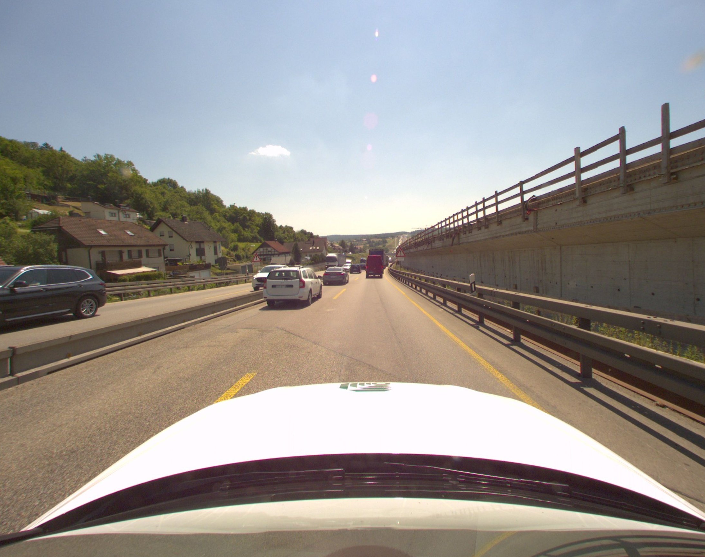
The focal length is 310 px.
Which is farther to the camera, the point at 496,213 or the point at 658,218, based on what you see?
the point at 496,213

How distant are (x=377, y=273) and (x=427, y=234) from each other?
23.9 feet

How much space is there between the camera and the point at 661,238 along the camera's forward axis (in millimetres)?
7917

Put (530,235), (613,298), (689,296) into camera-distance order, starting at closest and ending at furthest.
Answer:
(689,296) < (613,298) < (530,235)

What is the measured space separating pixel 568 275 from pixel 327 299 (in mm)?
9763

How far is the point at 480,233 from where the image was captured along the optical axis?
1776 centimetres

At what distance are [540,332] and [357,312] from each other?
6.00 metres

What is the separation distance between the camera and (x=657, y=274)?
8132 millimetres

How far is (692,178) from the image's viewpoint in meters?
6.17

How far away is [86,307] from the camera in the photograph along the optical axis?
9.96 meters

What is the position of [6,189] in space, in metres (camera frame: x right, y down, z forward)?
(-62.36, -15.95, 57.41)

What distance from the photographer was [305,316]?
9633mm

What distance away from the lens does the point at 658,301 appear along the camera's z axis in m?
8.20

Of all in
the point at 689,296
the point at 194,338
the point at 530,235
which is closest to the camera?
the point at 194,338

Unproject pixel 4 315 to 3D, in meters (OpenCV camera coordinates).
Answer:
(-8.45, 0.87, 7.86)

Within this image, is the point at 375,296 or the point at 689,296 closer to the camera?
the point at 689,296

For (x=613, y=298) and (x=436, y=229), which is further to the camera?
(x=436, y=229)

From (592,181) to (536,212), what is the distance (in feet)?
10.4

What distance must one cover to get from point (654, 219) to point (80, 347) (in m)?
12.2

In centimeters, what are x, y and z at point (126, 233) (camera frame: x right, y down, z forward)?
(-3279, -652, 4594)

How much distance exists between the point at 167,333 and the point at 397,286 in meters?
16.8

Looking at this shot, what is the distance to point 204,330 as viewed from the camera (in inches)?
303

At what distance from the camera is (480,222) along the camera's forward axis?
17.8 metres
